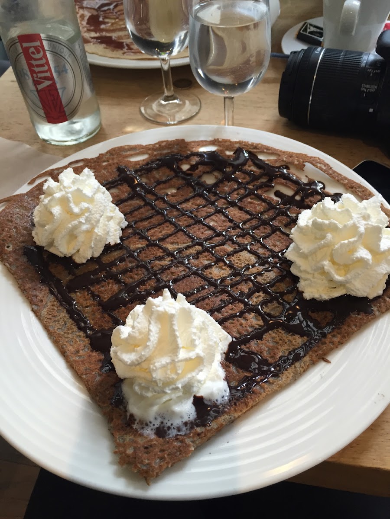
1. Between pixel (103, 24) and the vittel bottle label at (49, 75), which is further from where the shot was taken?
pixel (103, 24)
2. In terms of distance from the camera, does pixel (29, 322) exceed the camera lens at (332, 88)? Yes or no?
no
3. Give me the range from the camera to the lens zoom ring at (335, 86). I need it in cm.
51.9 centimeters
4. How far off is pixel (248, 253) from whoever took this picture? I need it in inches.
18.1 inches
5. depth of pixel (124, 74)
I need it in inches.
25.5 inches
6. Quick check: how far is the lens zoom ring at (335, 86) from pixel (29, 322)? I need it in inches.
12.2 inches
